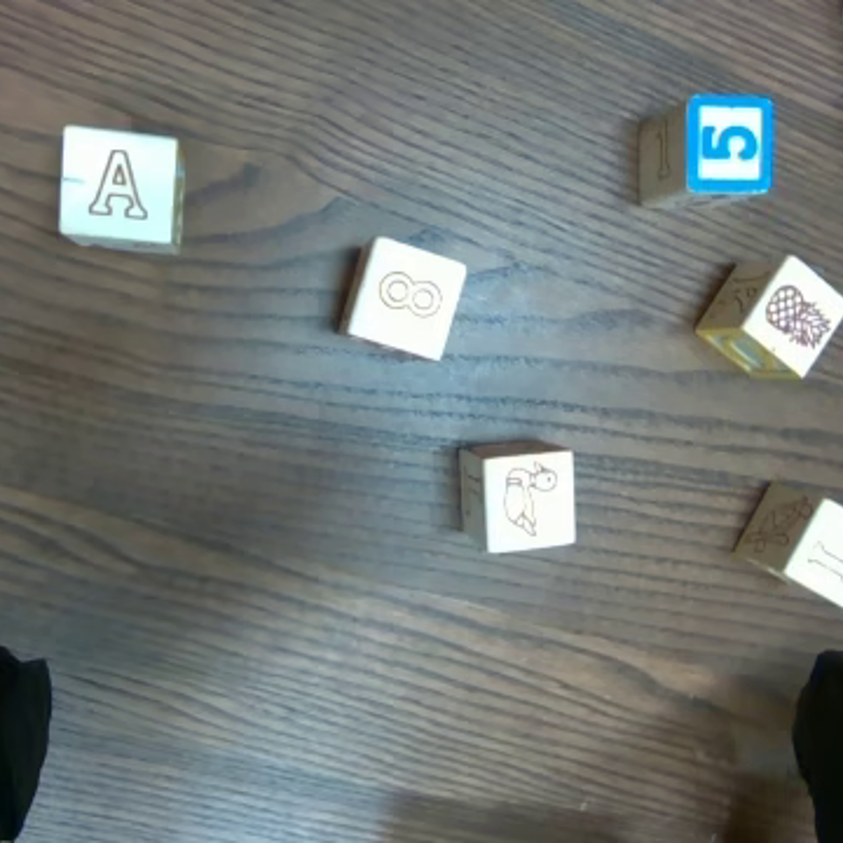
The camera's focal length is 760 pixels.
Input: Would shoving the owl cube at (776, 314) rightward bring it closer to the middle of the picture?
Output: no
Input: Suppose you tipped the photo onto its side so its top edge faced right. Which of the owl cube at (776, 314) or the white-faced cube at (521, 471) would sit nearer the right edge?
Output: the owl cube
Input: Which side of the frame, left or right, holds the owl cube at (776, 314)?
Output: right
